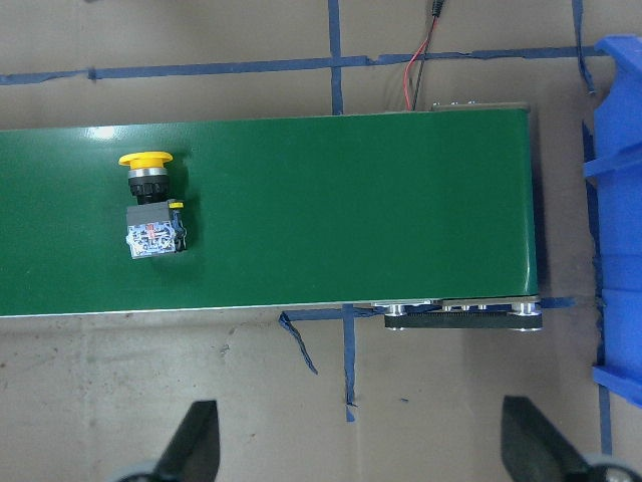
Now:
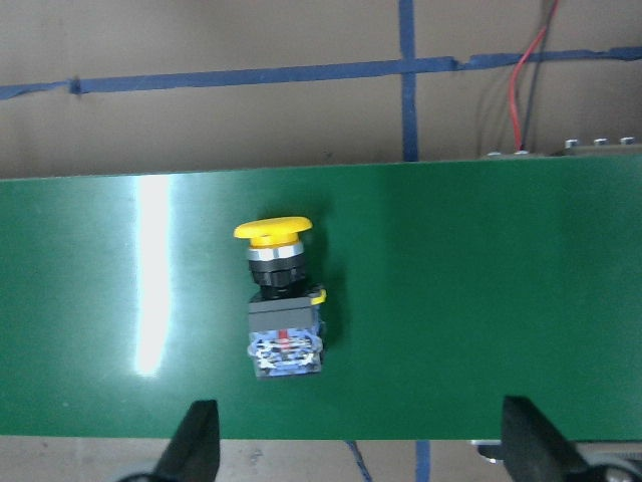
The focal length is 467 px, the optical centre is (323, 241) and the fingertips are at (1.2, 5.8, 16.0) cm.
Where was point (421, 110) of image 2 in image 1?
[345, 92]
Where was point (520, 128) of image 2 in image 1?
[410, 102]
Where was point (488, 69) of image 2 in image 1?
[391, 65]
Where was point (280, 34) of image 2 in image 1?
[245, 39]
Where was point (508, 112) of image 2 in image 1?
[403, 93]
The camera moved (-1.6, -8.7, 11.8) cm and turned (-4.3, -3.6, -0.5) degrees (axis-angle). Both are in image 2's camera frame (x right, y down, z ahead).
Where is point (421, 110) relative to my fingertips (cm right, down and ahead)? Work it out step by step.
Same point in image 1: (345, 92)
Lens distortion: small
Corrected for the turn = (345, 92) rotated by (4.3, 3.6, 0.5) degrees = (377, 52)
Shift in y = 52 − 110 = -58 px
Pixels from centre = 52 − 241 = -189 px
Depth = (focal length × move down − pixels from centre × move ahead) / shift = (467 × (-8.7) − (-189) × 11.8) / (-58) = (-4062.9 − (-2230.2)) / (-58) = -1832.7 / (-58) = 31.6 cm
Right of the camera = (x − centre x) × depth / focal length = (421 − 323) × 31.6 / 467 = 6.6 cm
Down from the camera = (y − centre y) × depth / focal length = (110 − 241) × 31.6 / 467 = -8.9 cm
From the fingertips = (right, down, depth) − fingertips = (6.6, -8.9, 31.6) − (1.2, 5.8, 16.0) = (5.4, -14.7, 15.6) cm
Between the fingers? no
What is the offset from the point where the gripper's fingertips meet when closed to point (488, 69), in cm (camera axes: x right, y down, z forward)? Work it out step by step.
Same point in image 1: (391, 65)
Lens distortion: small
Corrected for the turn = (391, 65) rotated by (4.3, 3.6, 0.5) degrees = (426, 22)
Shift in x = 426 − 488 = -62 px
Pixels from centre = 426 − 323 = 103 px
Depth = (focal length × move right − pixels from centre × move ahead) / shift = (467 × (-1.6) − 103 × 11.8) / (-62) = (-747.2 − 1215.4) / (-62) = -1962.6 / (-62) = 31.7 cm
Right of the camera = (x − centre x) × depth / focal length = (488 − 323) × 31.7 / 467 = 11.2 cm
Down from the camera = (y − centre y) × depth / focal length = (69 − 241) × 31.7 / 467 = -11.7 cm
From the fingertips = (right, down, depth) − fingertips = (11.2, -11.7, 31.7) − (1.2, 5.8, 16.0) = (10.0, -17.5, 15.7) cm
Between the fingers? no
